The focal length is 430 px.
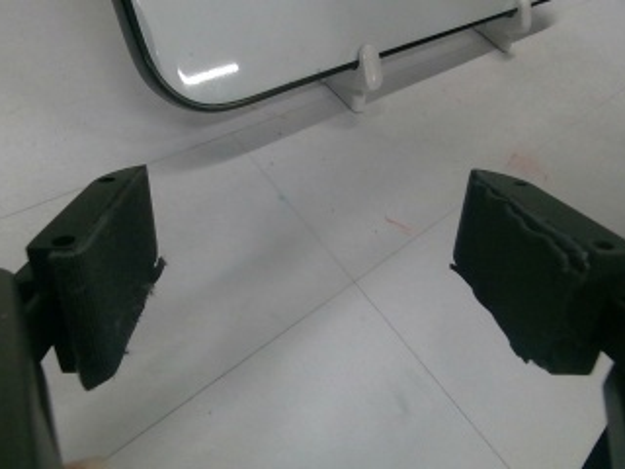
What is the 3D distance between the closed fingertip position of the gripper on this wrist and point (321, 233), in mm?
84

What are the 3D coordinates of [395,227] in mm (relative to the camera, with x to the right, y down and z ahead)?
(39, -3, 207)

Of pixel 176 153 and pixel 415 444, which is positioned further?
pixel 176 153

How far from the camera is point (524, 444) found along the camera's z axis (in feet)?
0.552

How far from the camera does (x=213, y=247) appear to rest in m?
0.171

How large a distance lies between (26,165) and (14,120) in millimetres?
25

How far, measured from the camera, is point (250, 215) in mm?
185

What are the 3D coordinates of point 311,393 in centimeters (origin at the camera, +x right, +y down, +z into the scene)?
(-0.1, 5.7, 15.2)

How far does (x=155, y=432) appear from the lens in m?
0.129

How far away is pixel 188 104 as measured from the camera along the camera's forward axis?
0.545 ft

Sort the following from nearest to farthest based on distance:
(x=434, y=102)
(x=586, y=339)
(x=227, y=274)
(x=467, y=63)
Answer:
1. (x=586, y=339)
2. (x=227, y=274)
3. (x=434, y=102)
4. (x=467, y=63)

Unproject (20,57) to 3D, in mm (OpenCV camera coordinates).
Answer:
(-139, -84, 190)

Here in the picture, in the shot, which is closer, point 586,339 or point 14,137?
point 586,339

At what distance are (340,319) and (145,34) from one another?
130mm

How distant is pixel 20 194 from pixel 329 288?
128 mm

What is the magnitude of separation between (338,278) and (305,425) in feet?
0.199

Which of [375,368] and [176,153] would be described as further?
[176,153]

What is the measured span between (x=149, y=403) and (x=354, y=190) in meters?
0.132

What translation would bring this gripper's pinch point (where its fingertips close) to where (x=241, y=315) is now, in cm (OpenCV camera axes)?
(-2.4, 3.5, 5.1)

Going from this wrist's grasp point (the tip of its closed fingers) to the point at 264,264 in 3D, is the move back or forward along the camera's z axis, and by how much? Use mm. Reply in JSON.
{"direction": "forward", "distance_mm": 66}

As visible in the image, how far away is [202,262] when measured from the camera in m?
0.166

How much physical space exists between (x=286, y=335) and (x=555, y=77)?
1.036 feet

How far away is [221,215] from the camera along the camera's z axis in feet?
0.590

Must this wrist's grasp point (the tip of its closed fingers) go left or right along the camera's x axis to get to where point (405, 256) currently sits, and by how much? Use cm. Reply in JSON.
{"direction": "right", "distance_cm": 4.6}

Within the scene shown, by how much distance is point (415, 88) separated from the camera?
276 millimetres

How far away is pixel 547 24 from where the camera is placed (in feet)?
1.286

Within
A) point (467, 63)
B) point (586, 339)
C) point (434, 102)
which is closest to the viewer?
point (586, 339)
